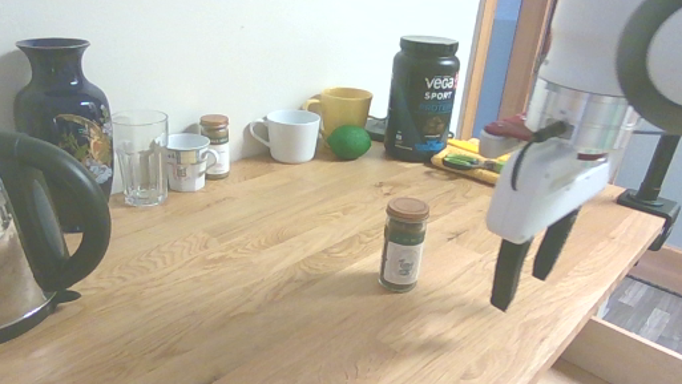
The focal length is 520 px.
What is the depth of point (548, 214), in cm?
46.3
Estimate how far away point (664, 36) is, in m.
0.30
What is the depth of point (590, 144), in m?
0.44
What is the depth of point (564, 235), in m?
0.55
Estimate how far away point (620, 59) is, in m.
0.34
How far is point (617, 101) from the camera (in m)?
0.42
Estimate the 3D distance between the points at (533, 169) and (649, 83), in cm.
11.3
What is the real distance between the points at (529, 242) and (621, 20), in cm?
19.9
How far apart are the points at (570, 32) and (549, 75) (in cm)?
3.8
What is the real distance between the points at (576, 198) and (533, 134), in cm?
12.8
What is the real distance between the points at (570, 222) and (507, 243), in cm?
10.7
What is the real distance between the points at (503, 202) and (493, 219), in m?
0.02
